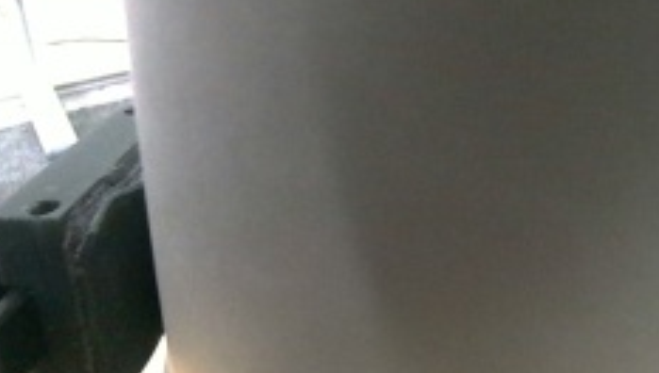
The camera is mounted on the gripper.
- Find the depth of the spot at 9,120. [inches] Format: JSON
- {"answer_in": 62.6}
- How do the spot at 72,12 and the spot at 584,151 compare, which is closer to the camera? Format: JSON
- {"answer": "spot at 584,151"}
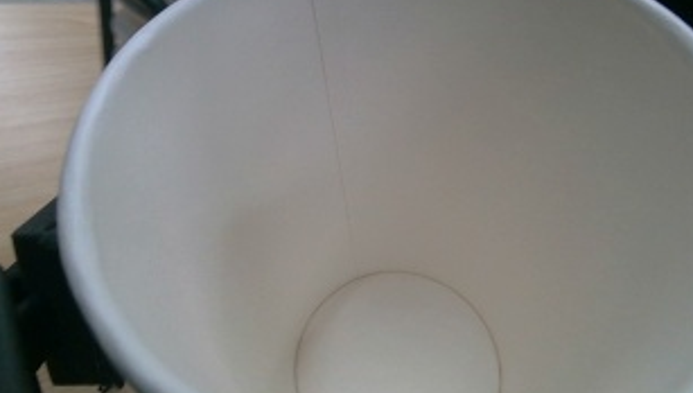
- Find the depth of the spot at 10,57. [inches] Format: JSON
- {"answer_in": 12.9}
- How do the spot at 59,120 and the spot at 50,16 compare, which is closer to the camera? Format: JSON
- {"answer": "spot at 59,120"}
